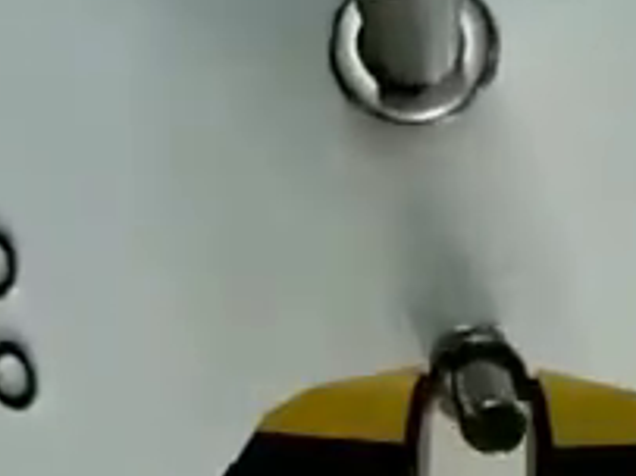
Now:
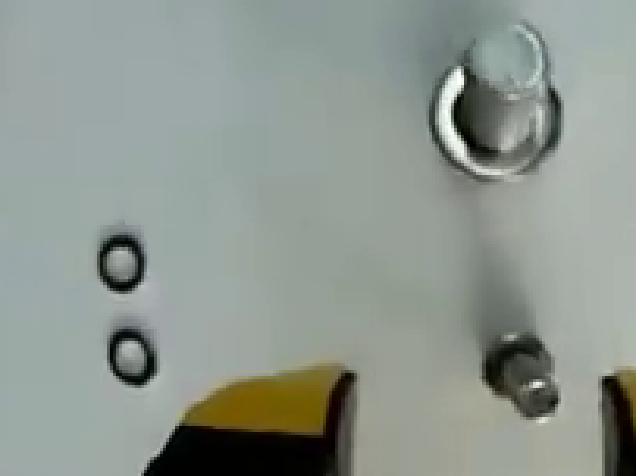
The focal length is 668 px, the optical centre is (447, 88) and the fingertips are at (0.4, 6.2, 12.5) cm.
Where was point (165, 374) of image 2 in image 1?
[48, 393]
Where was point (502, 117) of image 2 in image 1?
[420, 39]
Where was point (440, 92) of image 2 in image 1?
[340, 24]
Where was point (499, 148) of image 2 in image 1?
[422, 83]
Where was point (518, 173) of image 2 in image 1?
[450, 114]
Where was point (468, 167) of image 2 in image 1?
[386, 112]
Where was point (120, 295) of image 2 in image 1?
out of view
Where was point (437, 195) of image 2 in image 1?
[353, 153]
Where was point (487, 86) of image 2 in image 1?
out of view
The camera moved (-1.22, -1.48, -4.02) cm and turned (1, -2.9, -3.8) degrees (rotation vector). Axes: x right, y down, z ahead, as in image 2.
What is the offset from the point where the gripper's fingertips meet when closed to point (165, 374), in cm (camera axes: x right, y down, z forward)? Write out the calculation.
Same point in image 1: (48, 393)
Lens distortion: too large to triangulate
Depth ≈ 17.9 cm
Right of the camera ≈ -8.7 cm
Down from the camera ≈ 8.8 cm
Offset = (right, down, depth) - fingertips = (-8.7, 8.8, 17.9) - (0.4, 6.2, 12.5) = (-9.1, 2.6, 5.4) cm
Would the fingertips close on that exact spot? no
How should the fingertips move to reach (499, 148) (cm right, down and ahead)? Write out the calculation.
Same point in image 1: (422, 83)
Lens distortion: small
Corrected for the turn = (422, 83) rotated by (-1, 2.9, 3.8) degrees = (456, 94)
Disparity in y = 94 - 148 = -54 px
Pixels from centre = 94 - 88 = 6 px
Depth = (focal length * move down - pixels from centre * move ahead) / disparity = (668 * (-1.48) - 6 * (-4.02)) / (-54) = (-988.64 - (-24.12)) / (-54) = -964.52 / (-54) = 17.9 cm
Right of the camera = (x - centre x) * depth / focal length = (499 - 447) * 17.9 / 668 = 1.4 cm
Down from the camera = (y - centre y) * depth / focal length = (148 - 88) * 17.9 / 668 = 1.6 cm
Offset = (right, down, depth) - fingertips = (1.4, 1.6, 17.9) - (0.4, 6.2, 12.5) = (1.0, -4.6, 5.4) cm
Would the fingertips close on that exact spot? no
